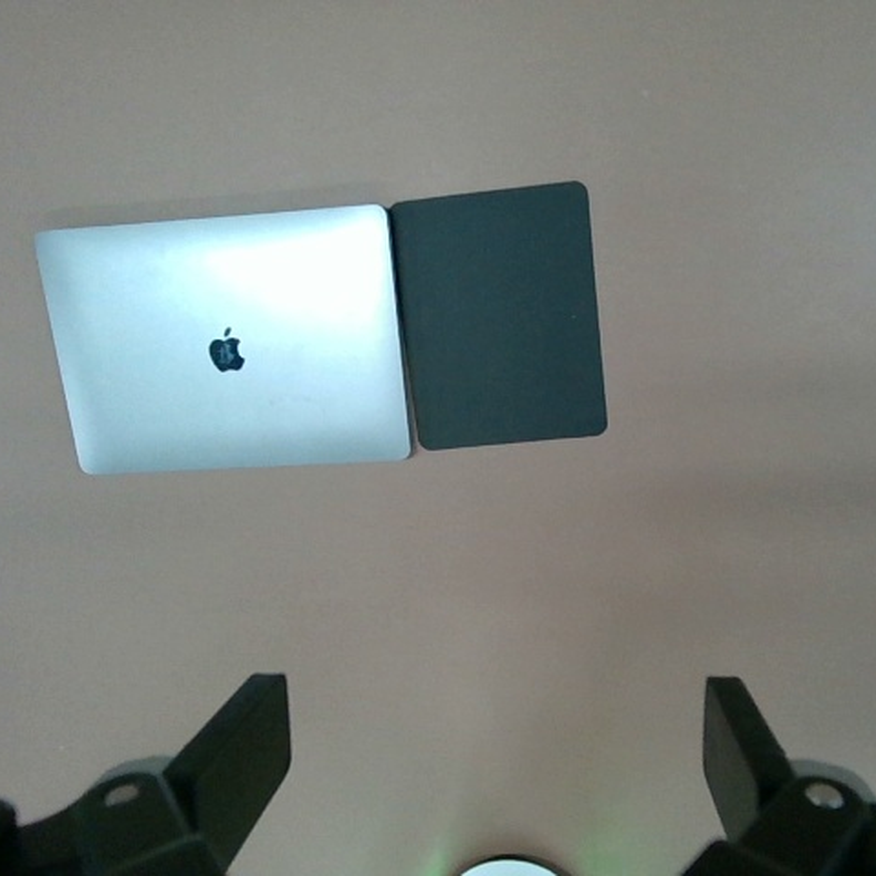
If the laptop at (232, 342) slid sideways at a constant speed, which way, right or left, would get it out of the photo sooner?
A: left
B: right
A
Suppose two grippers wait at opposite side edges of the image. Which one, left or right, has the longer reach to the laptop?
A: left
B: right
B
